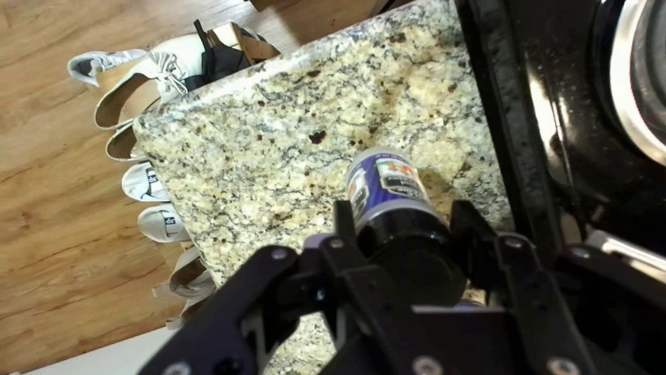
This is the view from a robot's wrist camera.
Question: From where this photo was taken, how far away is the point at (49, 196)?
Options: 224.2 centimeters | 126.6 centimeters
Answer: 126.6 centimeters

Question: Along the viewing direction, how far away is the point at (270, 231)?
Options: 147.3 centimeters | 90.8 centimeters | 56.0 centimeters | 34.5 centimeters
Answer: 34.5 centimeters

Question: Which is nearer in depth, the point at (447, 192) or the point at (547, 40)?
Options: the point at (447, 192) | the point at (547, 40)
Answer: the point at (547, 40)

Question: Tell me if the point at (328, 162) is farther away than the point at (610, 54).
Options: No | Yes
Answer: Yes

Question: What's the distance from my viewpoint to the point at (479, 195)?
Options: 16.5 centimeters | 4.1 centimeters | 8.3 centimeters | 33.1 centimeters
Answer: 33.1 centimeters

